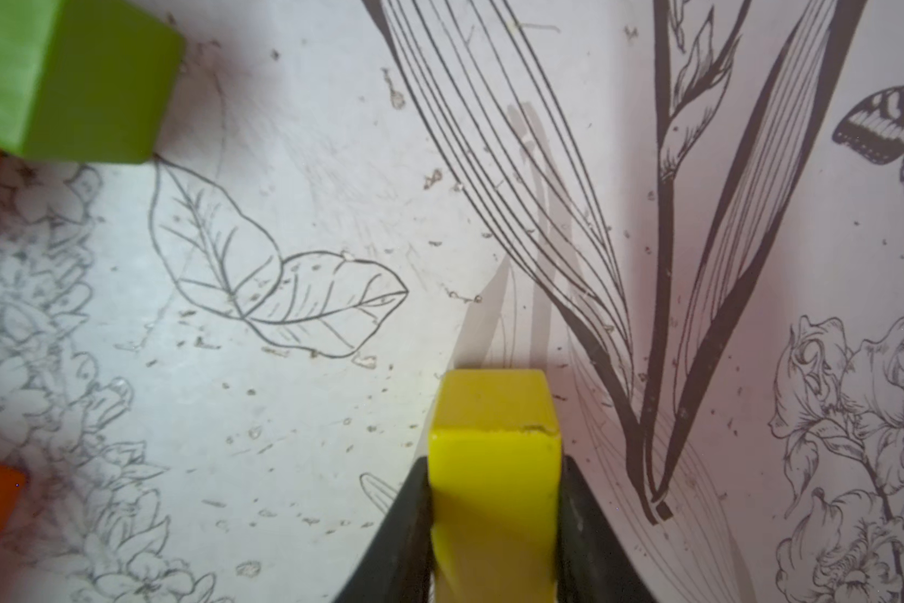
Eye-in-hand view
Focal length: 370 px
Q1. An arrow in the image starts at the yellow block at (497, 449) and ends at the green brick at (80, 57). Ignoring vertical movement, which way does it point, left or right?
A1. left

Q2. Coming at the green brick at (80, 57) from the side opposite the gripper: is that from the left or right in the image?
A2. left

